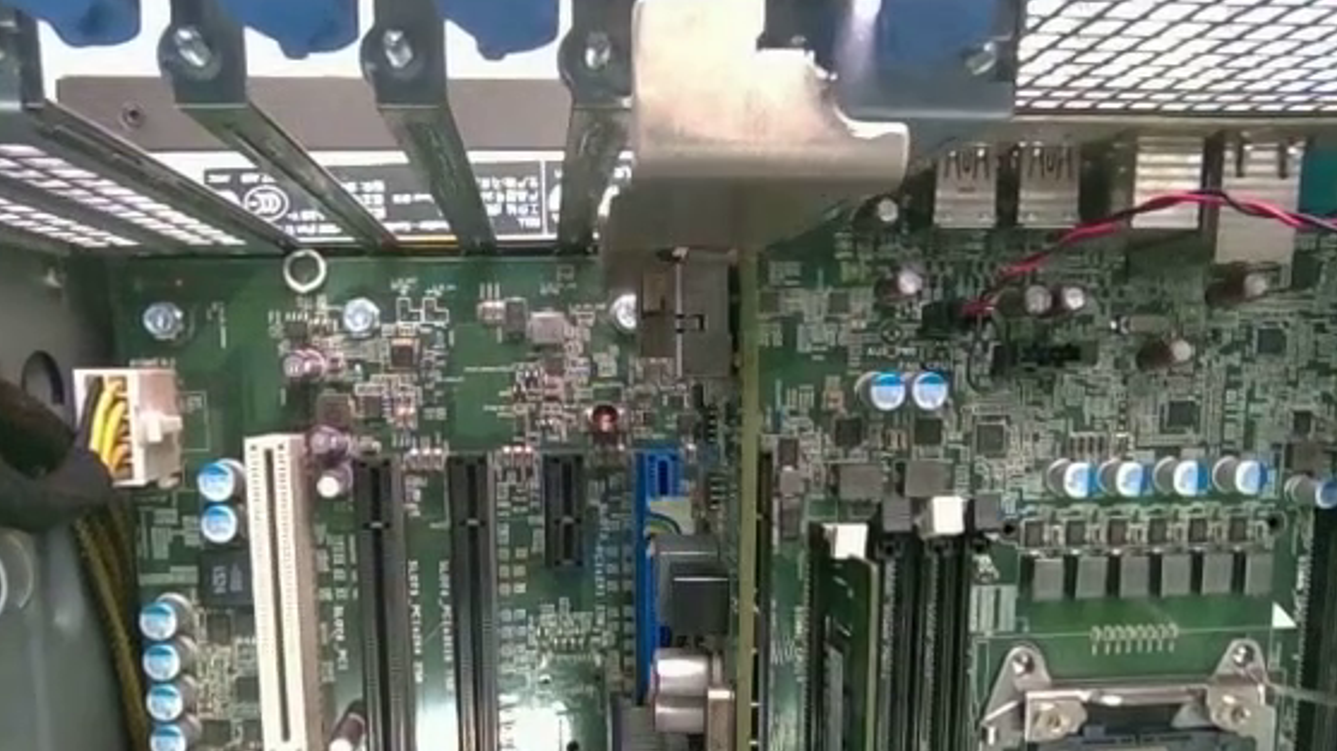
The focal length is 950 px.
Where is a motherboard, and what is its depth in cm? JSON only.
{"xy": [1040, 490], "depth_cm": 21.9}
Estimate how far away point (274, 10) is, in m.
0.09
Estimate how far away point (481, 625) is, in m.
0.21
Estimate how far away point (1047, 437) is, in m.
0.22
